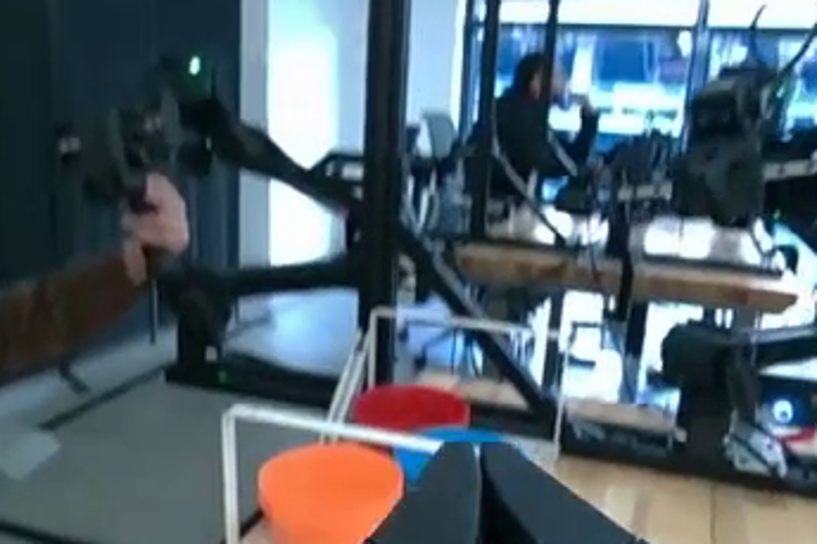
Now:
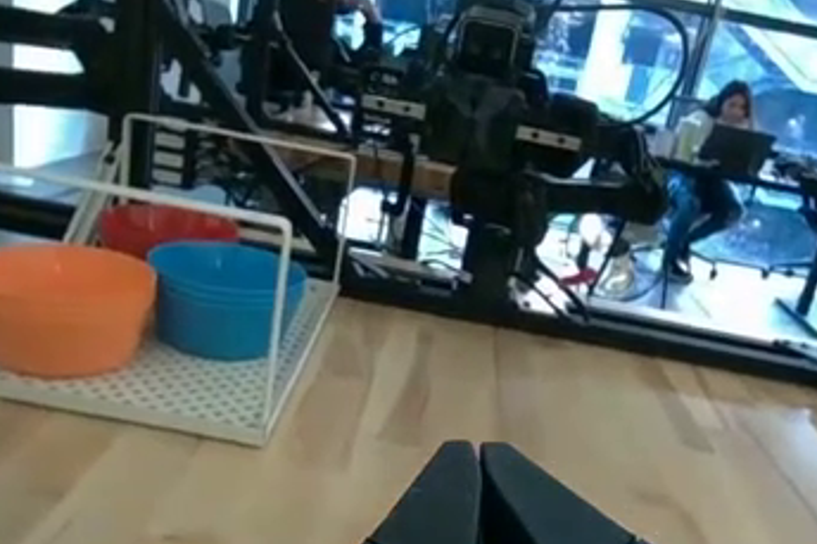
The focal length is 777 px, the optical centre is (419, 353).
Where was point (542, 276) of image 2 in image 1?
[758, 435]
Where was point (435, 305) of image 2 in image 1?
[651, 462]
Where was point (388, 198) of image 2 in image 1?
[608, 305]
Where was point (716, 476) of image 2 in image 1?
out of view
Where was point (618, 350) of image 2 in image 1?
out of view
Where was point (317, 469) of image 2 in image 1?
out of view
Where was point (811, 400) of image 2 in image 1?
out of view
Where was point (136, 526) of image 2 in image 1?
out of view
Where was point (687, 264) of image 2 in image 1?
out of view
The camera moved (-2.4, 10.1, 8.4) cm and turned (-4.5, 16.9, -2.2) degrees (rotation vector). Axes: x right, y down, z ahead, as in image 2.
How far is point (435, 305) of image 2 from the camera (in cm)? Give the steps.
In image 1: (651, 462)
Lens distortion: small
With the camera's turn undone = (651, 462) rotated by (4.5, -16.9, 2.2) degrees = (411, 401)
Shift in y = 401 - 305 = 96 px
Pixels from centre = 401 - 353 = 48 px
Depth = (focal length · move down - pixels from centre · move ahead) / shift = (777 · 10.1 - 48 · 8.4) / 96 = (7847.7 - 403.2) / 96 = 7444.5 / 96 = 77.5 cm
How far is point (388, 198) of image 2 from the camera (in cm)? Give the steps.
In image 1: (608, 305)
Lens distortion: small
With the camera's turn undone = (608, 305) rotated by (4.5, -16.9, 2.2) degrees = (378, 248)
Shift in y = 248 - 198 = 50 px
Pixels from centre = 248 - 353 = -105 px
Depth = (focal length · move down - pixels from centre · move ahead) / shift = (777 · 10.1 - (-105) · 8.4) / 50 = (7847.7 - (-882)) / 50 = 8729.7 / 50 = 174.6 cm
